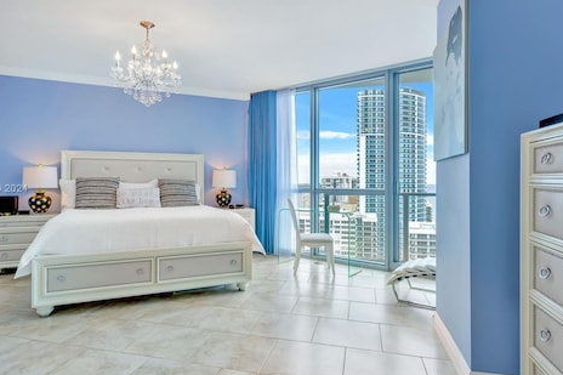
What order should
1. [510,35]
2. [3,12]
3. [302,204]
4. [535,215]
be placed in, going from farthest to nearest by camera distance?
[302,204]
[3,12]
[510,35]
[535,215]

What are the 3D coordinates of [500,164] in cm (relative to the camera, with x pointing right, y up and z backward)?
(111, 12, -192)

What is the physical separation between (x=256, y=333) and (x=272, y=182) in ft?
10.3

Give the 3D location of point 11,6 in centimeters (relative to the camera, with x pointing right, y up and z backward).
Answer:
(-222, 148, -287)

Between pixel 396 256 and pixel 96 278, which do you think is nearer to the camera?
pixel 96 278

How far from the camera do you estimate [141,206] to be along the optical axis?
14.6 ft

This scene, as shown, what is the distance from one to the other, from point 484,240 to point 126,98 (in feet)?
15.9

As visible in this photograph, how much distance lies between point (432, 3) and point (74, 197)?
436 cm

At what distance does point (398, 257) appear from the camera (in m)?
4.69

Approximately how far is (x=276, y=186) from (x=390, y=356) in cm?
351

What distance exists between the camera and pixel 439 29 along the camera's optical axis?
271 cm

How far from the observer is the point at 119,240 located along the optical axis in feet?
10.3

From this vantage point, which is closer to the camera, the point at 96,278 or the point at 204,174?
the point at 96,278

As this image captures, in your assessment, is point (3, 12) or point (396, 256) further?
point (396, 256)

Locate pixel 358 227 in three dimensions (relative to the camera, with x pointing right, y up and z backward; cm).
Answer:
(102, -54, -496)

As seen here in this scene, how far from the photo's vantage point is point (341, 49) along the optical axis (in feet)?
13.0

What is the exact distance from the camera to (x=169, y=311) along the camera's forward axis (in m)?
3.09

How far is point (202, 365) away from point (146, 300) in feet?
4.83

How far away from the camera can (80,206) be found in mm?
4299

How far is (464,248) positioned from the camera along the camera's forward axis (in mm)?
2073

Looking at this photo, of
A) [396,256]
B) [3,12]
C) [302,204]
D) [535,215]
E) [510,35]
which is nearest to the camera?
[535,215]

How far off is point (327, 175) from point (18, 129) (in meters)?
4.19

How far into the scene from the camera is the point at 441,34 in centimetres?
263
